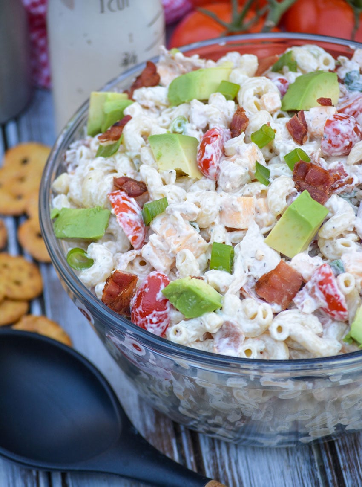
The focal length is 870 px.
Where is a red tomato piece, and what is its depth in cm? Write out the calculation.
Pixel: (152, 304)
Endpoints: (150, 332), (154, 271)
Span in the image = sqrt((154 - 150)^2 + (332 - 271)^2) = 61 px
True span ≈ 2.2 cm
Depth = focal length * true span / span in the image = 870 * 2.2 / 61 = 31.4 cm
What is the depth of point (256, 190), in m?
0.333
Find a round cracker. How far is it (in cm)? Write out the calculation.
Pixel: (43, 328)
Endpoints: (19, 320), (69, 337)
Span in the image = sqrt((69 - 19)^2 + (337 - 320)^2) = 53 px
True span ≈ 2.6 cm
Depth = focal length * true span / span in the image = 870 * 2.6 / 53 = 42.7 cm
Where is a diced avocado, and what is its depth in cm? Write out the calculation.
Pixel: (297, 225)
Endpoints: (277, 250), (316, 201)
Span in the image = sqrt((316 - 277)^2 + (250 - 201)^2) = 63 px
True span ≈ 2.3 cm
Depth = focal length * true span / span in the image = 870 * 2.3 / 63 = 31.8 cm
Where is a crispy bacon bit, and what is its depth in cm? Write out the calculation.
Pixel: (279, 285)
Endpoints: (260, 297), (299, 273)
Span in the image = sqrt((299 - 260)^2 + (297 - 273)^2) = 46 px
True span ≈ 1.6 cm
Depth = focal length * true span / span in the image = 870 * 1.6 / 46 = 30.3 cm
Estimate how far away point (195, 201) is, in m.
0.333
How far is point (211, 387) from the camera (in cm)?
31.7
